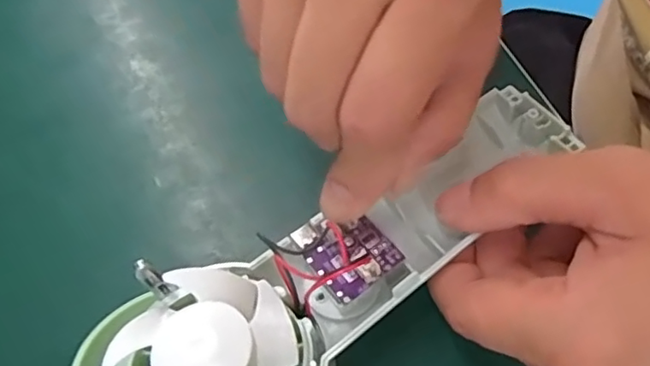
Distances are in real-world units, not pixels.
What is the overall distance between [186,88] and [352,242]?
116mm

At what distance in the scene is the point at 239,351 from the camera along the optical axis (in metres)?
0.164

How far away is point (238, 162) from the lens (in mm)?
249

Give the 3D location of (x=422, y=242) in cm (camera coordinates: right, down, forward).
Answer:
(3.5, 2.1, 20.2)

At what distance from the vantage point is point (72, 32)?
29.9 centimetres

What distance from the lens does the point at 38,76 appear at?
0.936ft

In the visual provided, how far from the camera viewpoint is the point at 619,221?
0.155 m

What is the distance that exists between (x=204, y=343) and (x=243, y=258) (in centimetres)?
7.2

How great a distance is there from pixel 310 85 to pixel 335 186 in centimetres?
3.6

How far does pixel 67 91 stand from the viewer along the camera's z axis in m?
0.279

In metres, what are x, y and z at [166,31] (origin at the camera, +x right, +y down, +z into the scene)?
(-0.068, -0.067, 0.289)

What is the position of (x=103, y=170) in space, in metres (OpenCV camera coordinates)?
(-0.084, -0.004, 0.255)

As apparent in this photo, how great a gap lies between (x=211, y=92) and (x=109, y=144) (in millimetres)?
45

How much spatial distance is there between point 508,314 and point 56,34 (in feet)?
0.794

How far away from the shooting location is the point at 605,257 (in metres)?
0.152

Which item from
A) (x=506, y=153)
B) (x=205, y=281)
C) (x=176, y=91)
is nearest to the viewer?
(x=205, y=281)

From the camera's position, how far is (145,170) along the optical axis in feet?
0.833

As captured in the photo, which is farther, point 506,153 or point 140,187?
point 140,187

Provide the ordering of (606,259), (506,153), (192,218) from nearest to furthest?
1. (606,259)
2. (506,153)
3. (192,218)

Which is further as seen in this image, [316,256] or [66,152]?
[66,152]

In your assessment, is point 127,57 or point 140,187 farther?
point 127,57

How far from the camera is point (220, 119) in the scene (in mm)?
260

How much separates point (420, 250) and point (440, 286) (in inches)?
0.70
